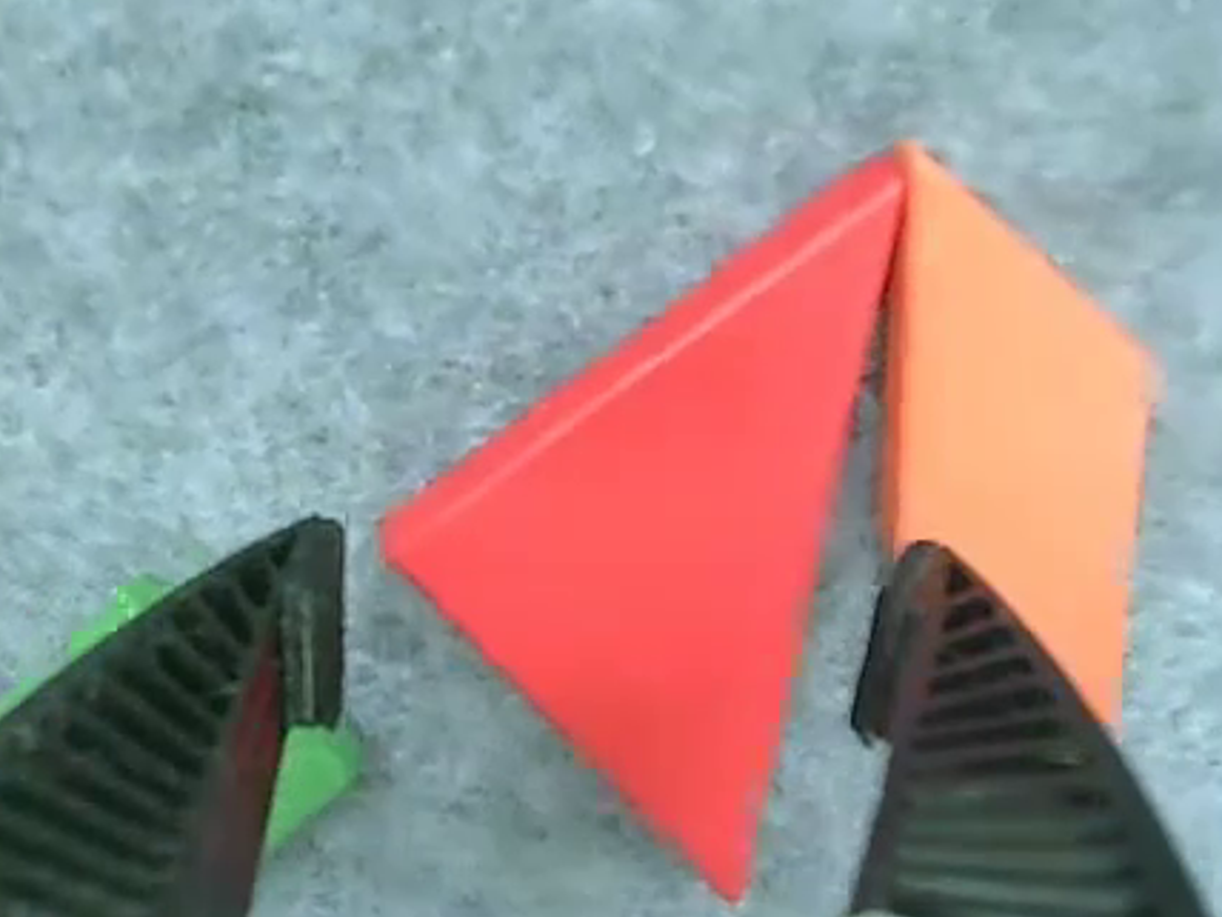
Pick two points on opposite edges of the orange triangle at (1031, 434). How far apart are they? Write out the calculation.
Real size ~ 2.6 cm
Endpoints: (888, 428), (1145, 440)
Size in pixels = sqrt((1145 - 888)**2 + (440 - 428)**2) = 257 px
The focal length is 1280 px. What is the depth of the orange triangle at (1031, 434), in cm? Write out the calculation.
Distance from the camera = focal length * real size / size in pixels = 1280 * 2.6 / 257 = 12.9 cm
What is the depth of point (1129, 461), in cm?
13.6
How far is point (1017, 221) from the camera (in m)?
0.136
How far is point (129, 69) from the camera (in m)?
0.133
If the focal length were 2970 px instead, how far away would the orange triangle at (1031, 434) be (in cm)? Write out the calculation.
Distance from the camera = focal length * real size / size in pixels = 2970 * 2.6 / 257 = 30.0 cm
